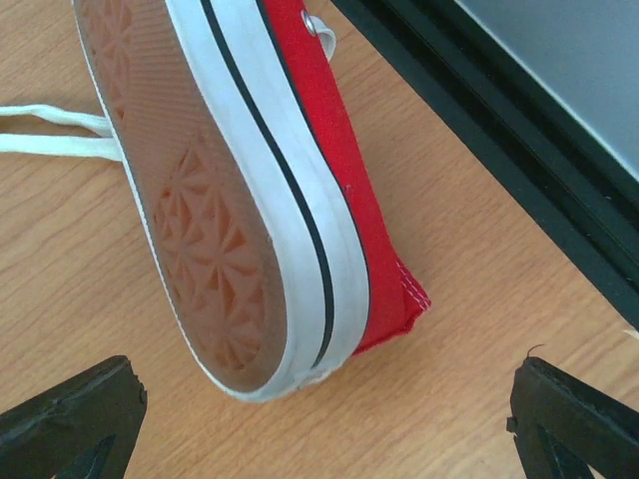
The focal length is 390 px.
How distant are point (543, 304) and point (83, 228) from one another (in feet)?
0.600

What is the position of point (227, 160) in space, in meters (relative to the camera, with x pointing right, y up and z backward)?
(-0.021, 0.018, -0.089)

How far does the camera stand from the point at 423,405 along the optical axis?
0.139 m

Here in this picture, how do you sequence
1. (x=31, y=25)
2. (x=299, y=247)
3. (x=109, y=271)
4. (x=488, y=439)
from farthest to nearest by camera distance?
(x=31, y=25), (x=109, y=271), (x=488, y=439), (x=299, y=247)

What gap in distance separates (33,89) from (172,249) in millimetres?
124

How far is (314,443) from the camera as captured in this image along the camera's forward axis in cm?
13.9

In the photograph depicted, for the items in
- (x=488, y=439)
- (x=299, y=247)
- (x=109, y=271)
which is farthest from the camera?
(x=109, y=271)

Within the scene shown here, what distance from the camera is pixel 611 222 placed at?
15.0 centimetres

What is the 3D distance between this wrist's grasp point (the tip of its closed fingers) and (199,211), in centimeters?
5.3

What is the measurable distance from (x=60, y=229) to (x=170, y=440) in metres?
0.096

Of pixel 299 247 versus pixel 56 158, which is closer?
pixel 299 247

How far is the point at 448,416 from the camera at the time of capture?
0.451ft

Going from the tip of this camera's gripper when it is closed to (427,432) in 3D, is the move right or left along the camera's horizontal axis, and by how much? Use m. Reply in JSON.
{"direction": "right", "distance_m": 0.037}

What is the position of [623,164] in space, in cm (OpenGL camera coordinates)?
(12.0, 3.0, -15.3)

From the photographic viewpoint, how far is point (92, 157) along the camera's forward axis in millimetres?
166

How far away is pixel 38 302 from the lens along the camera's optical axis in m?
0.156

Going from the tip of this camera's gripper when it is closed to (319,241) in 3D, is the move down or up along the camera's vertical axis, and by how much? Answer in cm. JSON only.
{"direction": "up", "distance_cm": 3.3}

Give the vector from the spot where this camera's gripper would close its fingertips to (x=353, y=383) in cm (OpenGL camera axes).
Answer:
(1.1, -1.9, -4.6)

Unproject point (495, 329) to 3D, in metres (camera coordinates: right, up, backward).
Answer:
(0.064, -0.033, -0.142)

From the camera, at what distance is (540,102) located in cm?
16.1

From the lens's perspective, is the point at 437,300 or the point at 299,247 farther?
the point at 437,300

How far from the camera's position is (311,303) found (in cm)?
8.7

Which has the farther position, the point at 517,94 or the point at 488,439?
the point at 517,94

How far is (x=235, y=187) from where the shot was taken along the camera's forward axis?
8.8 centimetres

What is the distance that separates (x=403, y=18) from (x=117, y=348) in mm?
182

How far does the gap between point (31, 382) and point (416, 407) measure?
0.483 ft

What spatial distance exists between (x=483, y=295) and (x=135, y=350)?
134 mm
